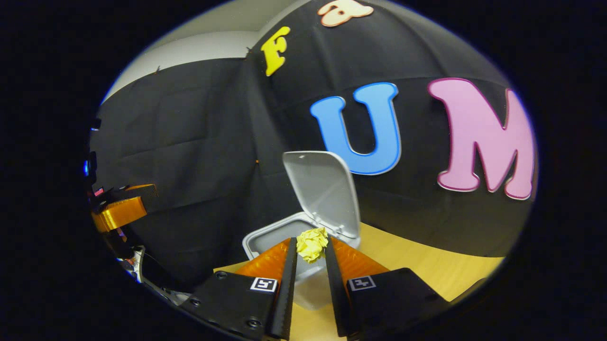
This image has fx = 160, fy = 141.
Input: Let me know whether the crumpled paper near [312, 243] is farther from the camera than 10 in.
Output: Nope.
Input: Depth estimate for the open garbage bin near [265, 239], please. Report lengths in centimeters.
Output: It's 35.5 cm away.
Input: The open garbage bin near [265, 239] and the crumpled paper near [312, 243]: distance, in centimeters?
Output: That's roughly 28.5 cm.
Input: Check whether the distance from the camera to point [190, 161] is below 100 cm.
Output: Yep.
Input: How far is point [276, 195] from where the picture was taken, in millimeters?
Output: About 843 mm.
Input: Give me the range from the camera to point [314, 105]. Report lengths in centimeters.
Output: Approximately 49.5 cm.
